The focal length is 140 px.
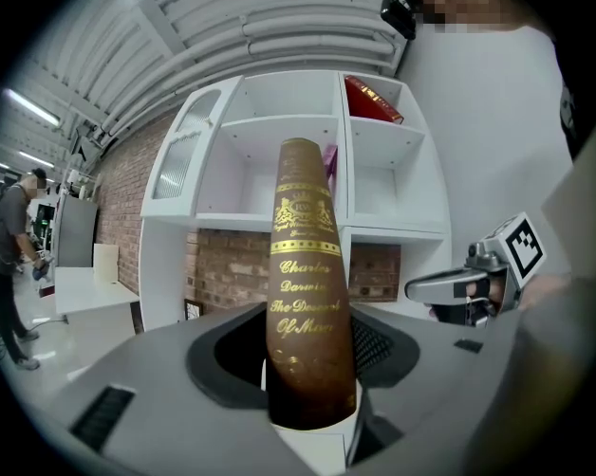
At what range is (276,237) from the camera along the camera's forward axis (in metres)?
0.10

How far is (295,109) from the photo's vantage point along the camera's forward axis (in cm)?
56.0

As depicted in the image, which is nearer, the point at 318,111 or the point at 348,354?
the point at 348,354

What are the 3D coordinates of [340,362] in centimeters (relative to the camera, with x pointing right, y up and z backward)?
(2.6, -7.9, -7.2)

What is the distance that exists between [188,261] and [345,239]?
2.625 feet

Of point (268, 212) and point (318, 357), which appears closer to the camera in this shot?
point (318, 357)

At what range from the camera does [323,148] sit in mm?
465

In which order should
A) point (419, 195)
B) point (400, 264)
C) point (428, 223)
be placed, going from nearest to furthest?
point (428, 223) < point (419, 195) < point (400, 264)

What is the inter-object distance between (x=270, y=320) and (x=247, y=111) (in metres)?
0.80

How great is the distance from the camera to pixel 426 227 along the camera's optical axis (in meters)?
0.28

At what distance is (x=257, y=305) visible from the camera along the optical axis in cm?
10.0

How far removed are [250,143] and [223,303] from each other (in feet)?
2.38

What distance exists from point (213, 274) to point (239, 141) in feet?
2.01

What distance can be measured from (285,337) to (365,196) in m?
0.59

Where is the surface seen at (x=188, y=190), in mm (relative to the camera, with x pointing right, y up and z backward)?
(-311, 135, -338)

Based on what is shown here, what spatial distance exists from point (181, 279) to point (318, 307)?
782mm

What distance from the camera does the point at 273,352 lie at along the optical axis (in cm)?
7.6

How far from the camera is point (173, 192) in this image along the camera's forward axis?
0.37 meters

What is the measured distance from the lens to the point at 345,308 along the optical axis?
88mm

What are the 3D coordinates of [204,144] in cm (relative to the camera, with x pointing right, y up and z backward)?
(-29.0, 28.8, -35.0)

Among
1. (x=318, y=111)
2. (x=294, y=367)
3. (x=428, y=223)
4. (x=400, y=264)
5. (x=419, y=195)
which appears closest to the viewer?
(x=294, y=367)

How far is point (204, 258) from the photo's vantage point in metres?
0.66
